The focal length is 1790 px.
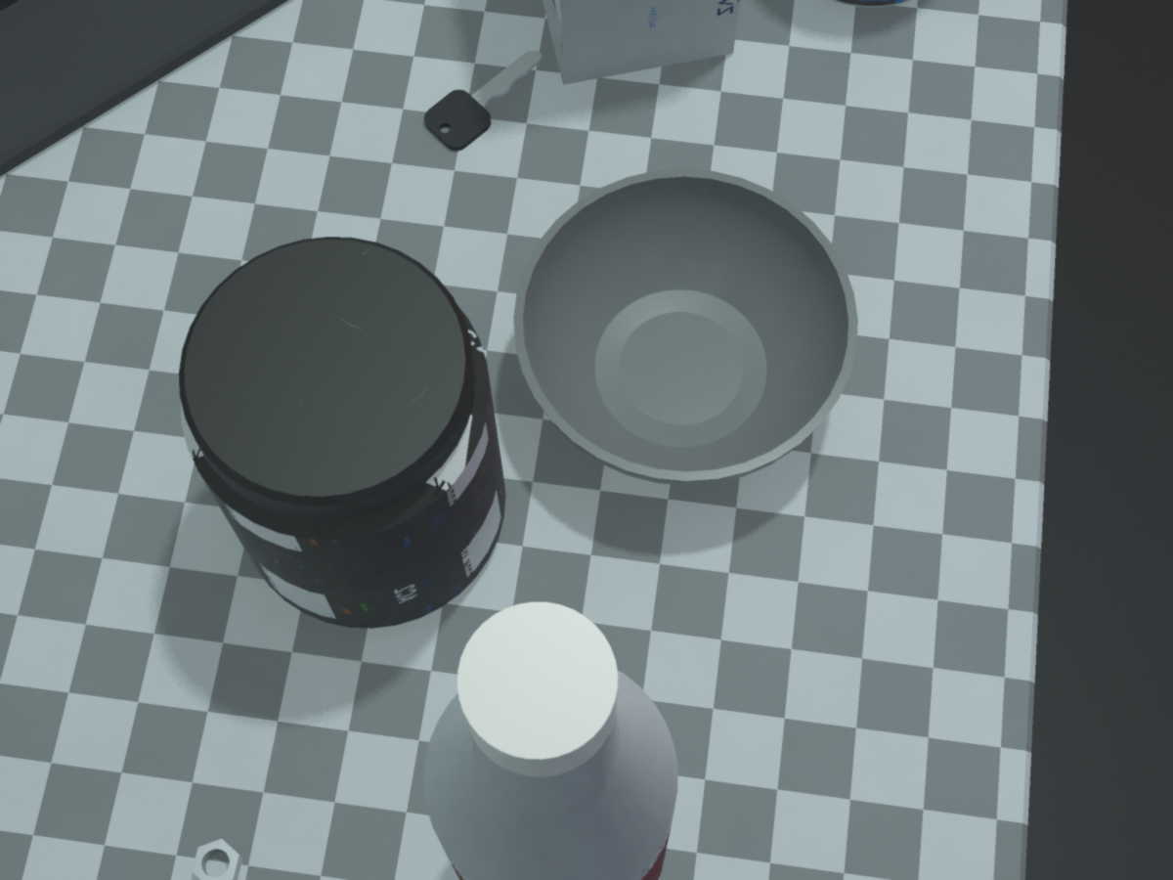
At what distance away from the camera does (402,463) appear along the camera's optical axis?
0.474 m

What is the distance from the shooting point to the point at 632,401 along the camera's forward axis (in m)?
0.601

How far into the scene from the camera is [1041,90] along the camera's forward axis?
2.129ft

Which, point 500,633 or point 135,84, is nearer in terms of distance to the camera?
point 500,633

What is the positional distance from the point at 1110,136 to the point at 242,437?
52.94 inches

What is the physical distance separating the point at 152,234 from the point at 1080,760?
1039mm

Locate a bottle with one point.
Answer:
(549, 757)

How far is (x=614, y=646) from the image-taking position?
1.884 feet

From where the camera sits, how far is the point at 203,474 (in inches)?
19.46

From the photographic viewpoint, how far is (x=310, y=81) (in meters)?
0.653

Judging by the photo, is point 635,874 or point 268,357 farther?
point 268,357

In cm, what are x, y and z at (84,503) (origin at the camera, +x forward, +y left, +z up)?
(59.4, 16.6, -2.1)

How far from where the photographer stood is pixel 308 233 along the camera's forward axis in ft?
2.067

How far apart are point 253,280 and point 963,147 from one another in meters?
0.276

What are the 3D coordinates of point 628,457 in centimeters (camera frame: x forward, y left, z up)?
(58.1, -1.3, -0.6)

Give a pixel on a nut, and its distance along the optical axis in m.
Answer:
(212, 850), 0.546 m

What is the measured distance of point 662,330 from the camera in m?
0.610

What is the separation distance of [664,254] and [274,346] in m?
0.171

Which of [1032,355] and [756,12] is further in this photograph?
[756,12]
